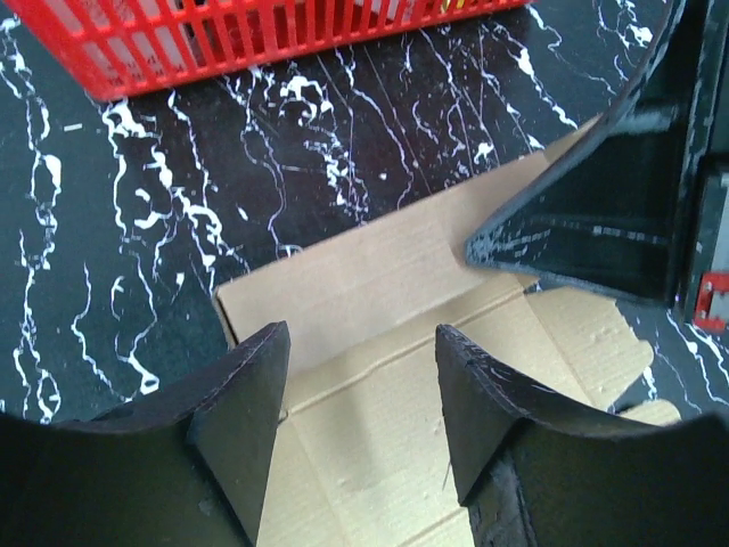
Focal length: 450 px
How far is point (351,101) from me, looking through this camera?
34.0 centimeters
Out of point (322,99) and point (19,286), which one is the farther away?
point (322,99)
what depth is point (278,521) at
24.0 centimeters
Point (351,101) is how far from point (322,99)?
2.2 centimeters
Find the depth of point (622,382).
28.0 centimeters
what is distance between point (209,37) and point (373,365)
24.2 centimeters
What's the camera depth reading for point (373,365)?
27.3 centimeters
